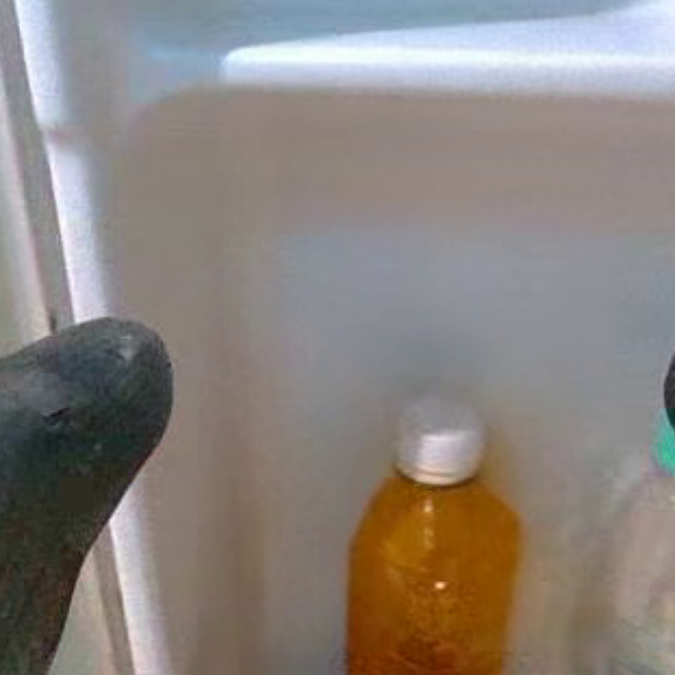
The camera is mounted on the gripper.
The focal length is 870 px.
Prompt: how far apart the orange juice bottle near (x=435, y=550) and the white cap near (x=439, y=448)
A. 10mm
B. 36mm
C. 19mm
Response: B

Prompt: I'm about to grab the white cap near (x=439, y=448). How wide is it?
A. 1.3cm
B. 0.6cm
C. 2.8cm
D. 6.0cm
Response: C

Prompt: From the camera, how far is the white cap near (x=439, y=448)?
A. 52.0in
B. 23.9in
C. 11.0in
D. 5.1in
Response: C

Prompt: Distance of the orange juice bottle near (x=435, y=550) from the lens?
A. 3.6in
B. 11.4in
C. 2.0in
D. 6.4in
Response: B

